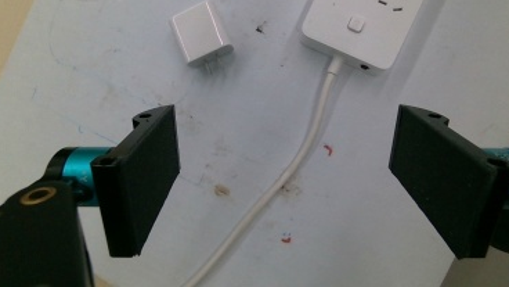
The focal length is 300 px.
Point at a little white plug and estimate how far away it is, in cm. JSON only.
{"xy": [201, 32], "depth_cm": 27.9}
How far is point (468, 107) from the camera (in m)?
0.277
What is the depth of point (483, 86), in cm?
27.6
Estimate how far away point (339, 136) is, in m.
0.290
